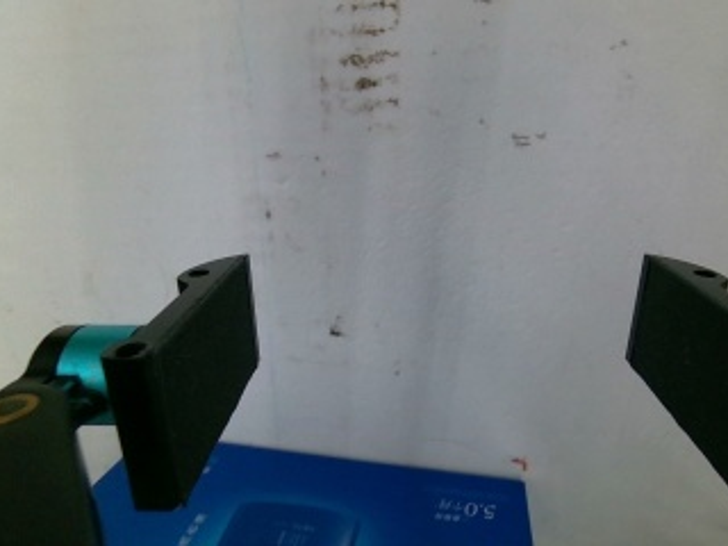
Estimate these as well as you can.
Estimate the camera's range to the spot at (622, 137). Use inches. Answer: 8.8 inches
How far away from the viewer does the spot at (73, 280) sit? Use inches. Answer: 12.2 inches
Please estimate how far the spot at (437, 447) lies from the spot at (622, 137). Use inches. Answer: 7.8 inches
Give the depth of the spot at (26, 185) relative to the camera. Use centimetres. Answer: 29.6 centimetres
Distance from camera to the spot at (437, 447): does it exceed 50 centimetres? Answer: No
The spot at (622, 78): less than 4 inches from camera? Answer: No
